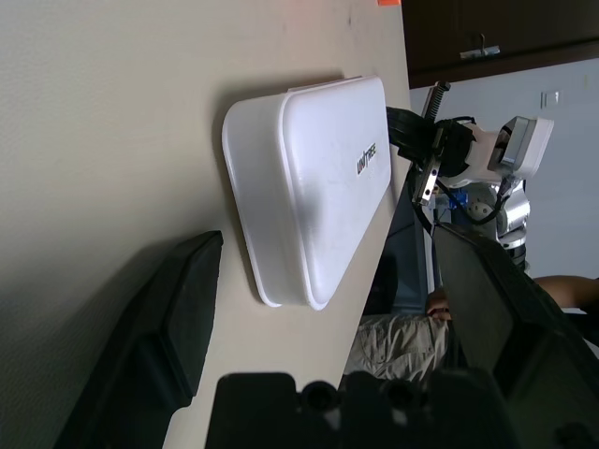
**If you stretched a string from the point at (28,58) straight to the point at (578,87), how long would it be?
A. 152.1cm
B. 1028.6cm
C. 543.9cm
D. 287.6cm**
D

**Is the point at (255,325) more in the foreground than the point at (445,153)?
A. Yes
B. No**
A

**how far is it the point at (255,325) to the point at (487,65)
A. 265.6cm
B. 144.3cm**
A

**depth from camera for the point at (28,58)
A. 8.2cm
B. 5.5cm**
A

